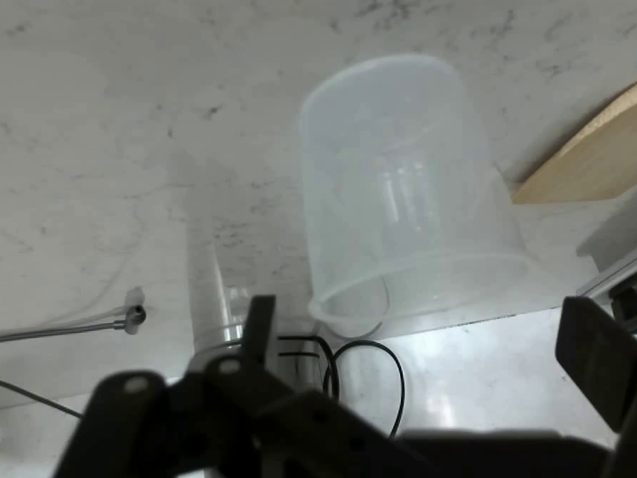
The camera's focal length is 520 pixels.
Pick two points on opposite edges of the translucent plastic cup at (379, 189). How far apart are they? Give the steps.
Physical size: about 5.4 cm
Edge pixels: (304, 202), (494, 170)
Size in the image = sqrt((494 - 304)^2 + (202 - 170)^2) = 193 px
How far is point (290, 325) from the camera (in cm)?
48.1
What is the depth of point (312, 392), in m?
0.098
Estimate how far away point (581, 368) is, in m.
0.146
